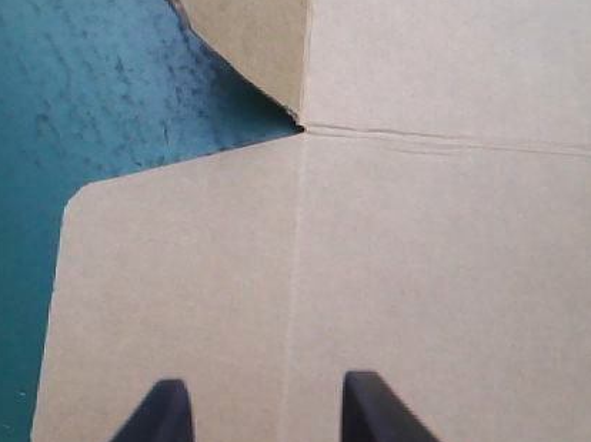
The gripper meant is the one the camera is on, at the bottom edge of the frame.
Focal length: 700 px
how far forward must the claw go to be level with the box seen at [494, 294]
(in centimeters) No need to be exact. Around 16cm to go.
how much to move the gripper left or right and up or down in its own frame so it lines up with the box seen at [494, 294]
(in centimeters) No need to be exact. It's 10cm right and 5cm down.
